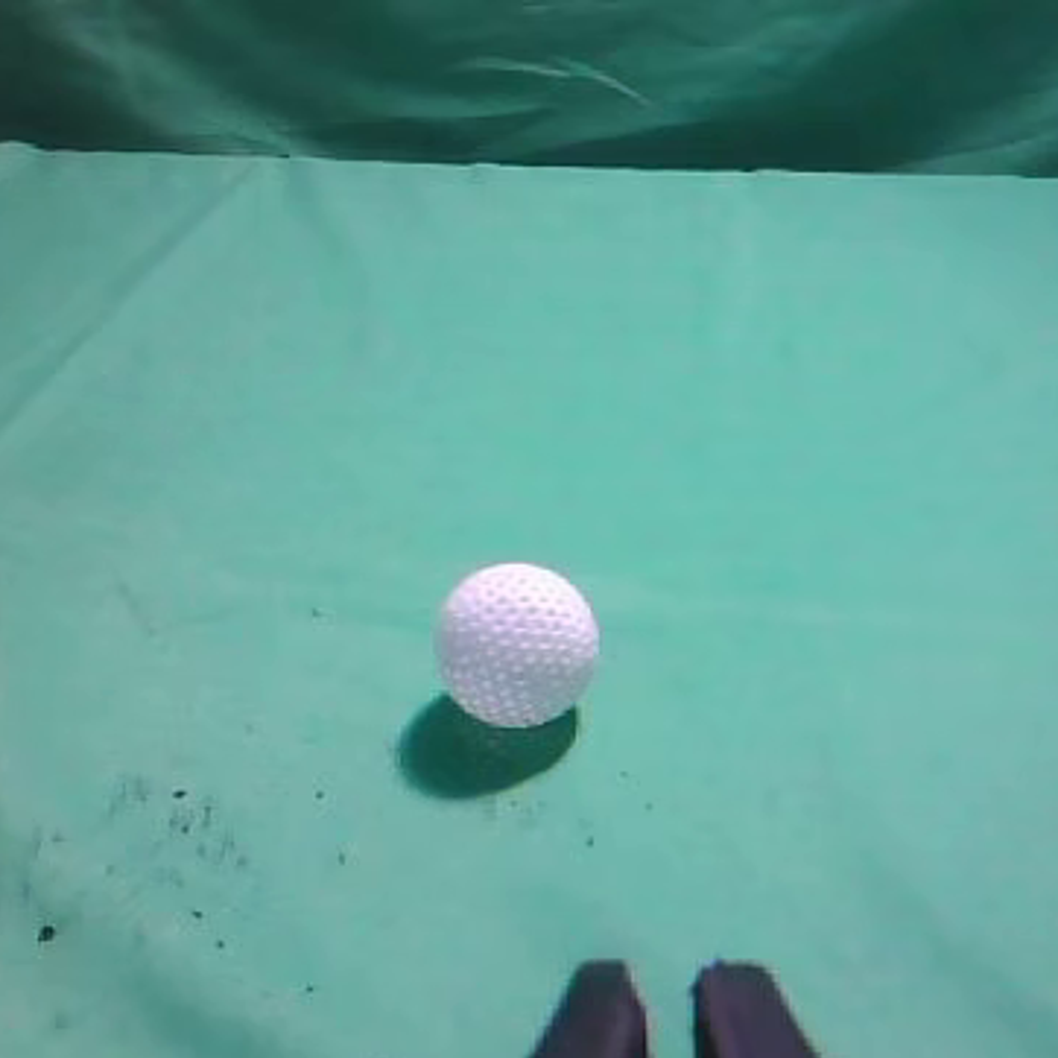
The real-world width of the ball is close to 3.7 cm.
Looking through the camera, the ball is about 32.8 cm away.
